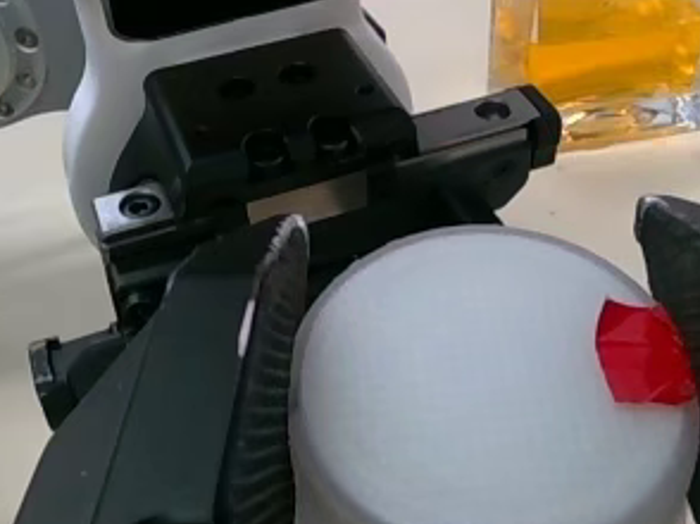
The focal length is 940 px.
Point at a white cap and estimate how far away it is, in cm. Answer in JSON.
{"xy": [489, 510], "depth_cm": 7.3}
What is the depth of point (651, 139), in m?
0.42
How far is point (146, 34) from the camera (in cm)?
13.3
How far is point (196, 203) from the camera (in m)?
0.13
